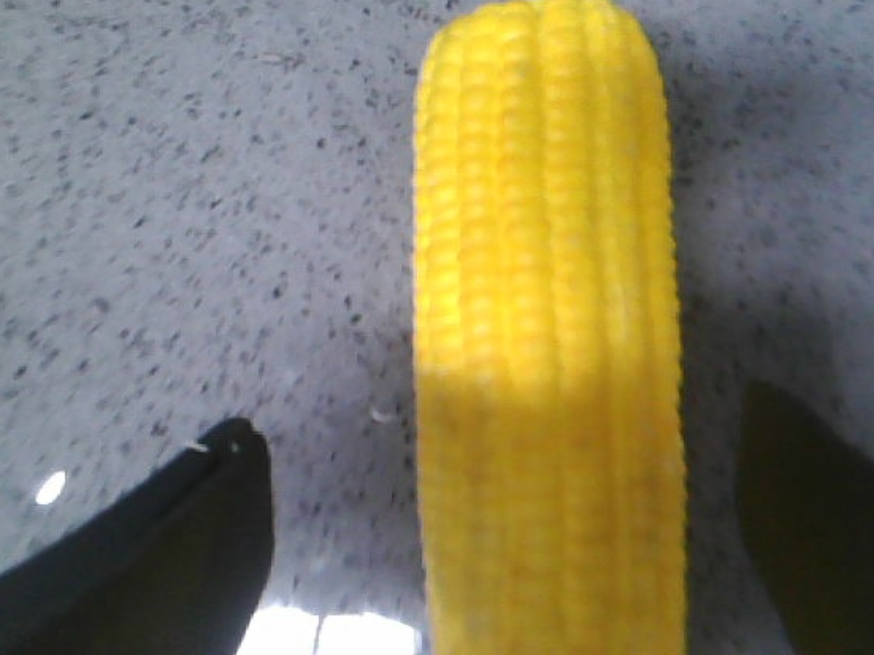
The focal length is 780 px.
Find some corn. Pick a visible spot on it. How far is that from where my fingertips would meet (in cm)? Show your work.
Where the fingertips would meet: at (514, 470), depth ≈ 11.7 cm
Corn: at (549, 324), depth ≈ 13.1 cm
Ahead = object depth − fingertip depth = 13.1 − 11.7 = 1.4 cm
Right of the fingertips ≈ 0.6 cm
Down from the fingertips ≈ -2.0 cm
Total distance = √(ahead² + right² + down²) = √(1.4² + 0.6² + (-2.0)²) = 2.5 cm
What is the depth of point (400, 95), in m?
0.19
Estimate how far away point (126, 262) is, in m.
0.18
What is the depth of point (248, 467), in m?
0.11
